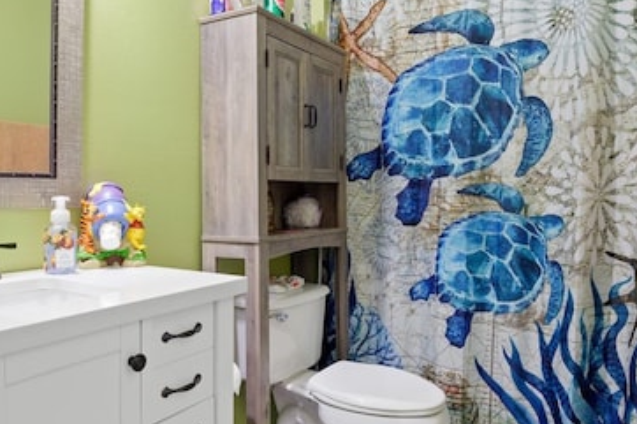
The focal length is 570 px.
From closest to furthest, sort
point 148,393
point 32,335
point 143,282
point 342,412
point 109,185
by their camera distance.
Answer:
point 32,335, point 148,393, point 143,282, point 109,185, point 342,412

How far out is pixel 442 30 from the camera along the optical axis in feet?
7.55

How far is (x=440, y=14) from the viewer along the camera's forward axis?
231 centimetres

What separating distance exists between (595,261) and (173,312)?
1594 millimetres

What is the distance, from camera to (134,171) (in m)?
1.68

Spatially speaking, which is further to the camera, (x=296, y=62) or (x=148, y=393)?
(x=296, y=62)

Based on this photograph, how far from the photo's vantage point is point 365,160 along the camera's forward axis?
8.00 feet

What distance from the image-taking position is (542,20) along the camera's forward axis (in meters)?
2.15

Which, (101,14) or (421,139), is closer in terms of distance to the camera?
(101,14)

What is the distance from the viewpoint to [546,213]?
2.12m

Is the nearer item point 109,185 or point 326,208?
point 109,185

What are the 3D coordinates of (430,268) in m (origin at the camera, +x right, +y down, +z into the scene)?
(0.45, 0.23, 2.30)

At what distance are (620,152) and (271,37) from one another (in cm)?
126

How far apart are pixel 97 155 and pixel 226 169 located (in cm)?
45

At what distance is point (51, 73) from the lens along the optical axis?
4.76ft

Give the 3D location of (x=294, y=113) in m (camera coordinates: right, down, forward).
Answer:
(-0.09, -0.35, 2.08)

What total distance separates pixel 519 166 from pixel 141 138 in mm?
1357

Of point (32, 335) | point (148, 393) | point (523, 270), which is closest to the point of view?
point (32, 335)

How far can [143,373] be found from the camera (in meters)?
1.04

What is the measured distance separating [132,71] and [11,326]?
106cm

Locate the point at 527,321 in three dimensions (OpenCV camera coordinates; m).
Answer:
(0.79, 0.42, 2.13)

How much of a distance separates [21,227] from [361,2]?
169 centimetres

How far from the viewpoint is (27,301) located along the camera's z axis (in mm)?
1215
